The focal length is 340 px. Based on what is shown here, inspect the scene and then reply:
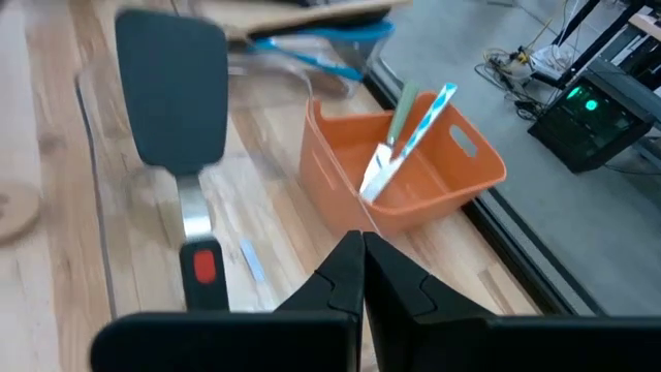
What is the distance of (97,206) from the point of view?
276mm

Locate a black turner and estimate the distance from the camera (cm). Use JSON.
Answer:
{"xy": [174, 98], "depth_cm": 25.5}

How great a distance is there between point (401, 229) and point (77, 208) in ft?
0.941

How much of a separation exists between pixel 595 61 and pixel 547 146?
655mm

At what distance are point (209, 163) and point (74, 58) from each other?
0.245 meters

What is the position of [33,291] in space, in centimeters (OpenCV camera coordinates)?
(-20.2, 7.1, 22.7)

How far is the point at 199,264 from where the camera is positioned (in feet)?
0.711

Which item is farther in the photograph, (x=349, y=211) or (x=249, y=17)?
(x=249, y=17)

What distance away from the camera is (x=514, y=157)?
2.251 metres

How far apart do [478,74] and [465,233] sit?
9.648ft

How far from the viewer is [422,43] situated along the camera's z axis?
293.3cm

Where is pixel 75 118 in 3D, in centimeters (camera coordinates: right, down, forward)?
(-24.5, -6.6, 32.1)

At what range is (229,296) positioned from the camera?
26.7 centimetres

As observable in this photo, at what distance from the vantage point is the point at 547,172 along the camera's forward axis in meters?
2.277

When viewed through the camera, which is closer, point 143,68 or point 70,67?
point 143,68

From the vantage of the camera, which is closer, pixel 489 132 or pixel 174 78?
pixel 174 78

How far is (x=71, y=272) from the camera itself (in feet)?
0.790

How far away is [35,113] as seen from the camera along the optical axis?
31.1cm
